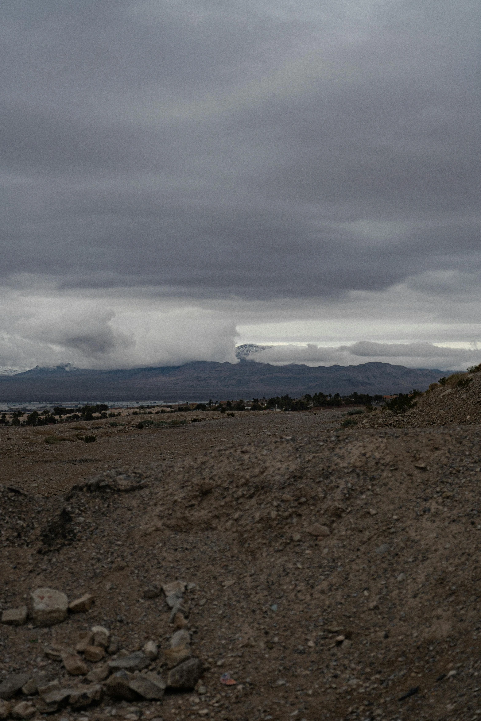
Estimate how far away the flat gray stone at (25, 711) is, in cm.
775.4
